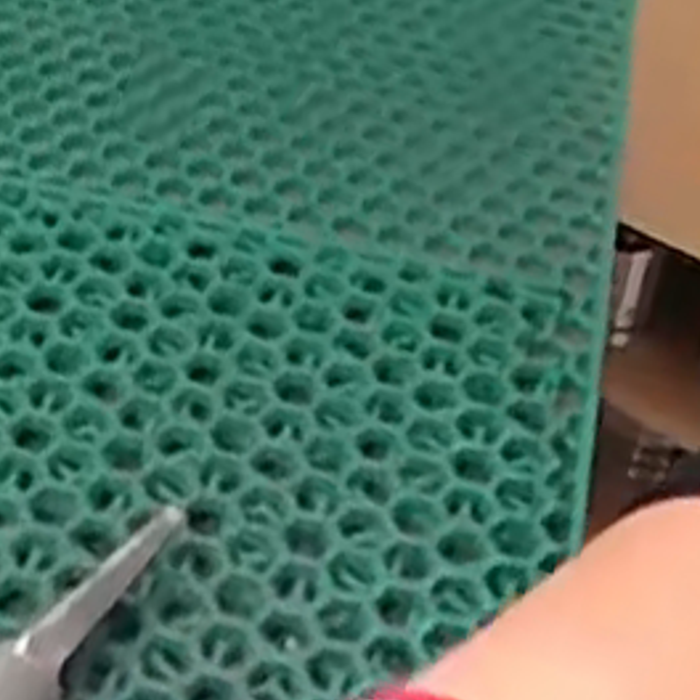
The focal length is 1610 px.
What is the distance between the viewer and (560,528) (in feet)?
1.14

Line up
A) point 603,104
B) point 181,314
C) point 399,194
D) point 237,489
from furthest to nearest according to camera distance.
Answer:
point 603,104 → point 399,194 → point 181,314 → point 237,489

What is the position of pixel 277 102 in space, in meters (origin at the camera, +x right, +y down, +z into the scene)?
(-0.020, -0.070, 0.449)

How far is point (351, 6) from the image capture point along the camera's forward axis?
49.4 centimetres

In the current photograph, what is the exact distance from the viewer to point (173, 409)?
356 mm

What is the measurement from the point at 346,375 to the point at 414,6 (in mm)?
173

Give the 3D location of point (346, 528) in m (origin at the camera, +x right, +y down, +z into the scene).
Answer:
(-0.001, 0.037, 0.340)

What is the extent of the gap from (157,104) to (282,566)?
15.8 cm

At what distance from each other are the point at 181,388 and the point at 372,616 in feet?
0.23

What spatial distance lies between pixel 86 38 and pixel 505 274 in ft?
0.48

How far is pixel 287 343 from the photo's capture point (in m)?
0.38

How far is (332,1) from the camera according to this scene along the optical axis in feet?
1.63

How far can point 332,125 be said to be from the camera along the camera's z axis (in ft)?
1.45

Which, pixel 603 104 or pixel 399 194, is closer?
pixel 399 194

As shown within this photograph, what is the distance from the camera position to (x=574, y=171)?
446 mm

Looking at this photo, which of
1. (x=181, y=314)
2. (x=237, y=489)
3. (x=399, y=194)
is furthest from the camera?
(x=399, y=194)

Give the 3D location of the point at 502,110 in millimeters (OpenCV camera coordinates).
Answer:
(44, -69, 461)

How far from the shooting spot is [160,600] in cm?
32.1

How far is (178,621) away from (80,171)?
0.480 ft

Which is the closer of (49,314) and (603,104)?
(49,314)

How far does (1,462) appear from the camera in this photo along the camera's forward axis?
1.117 ft

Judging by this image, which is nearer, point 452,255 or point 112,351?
point 112,351
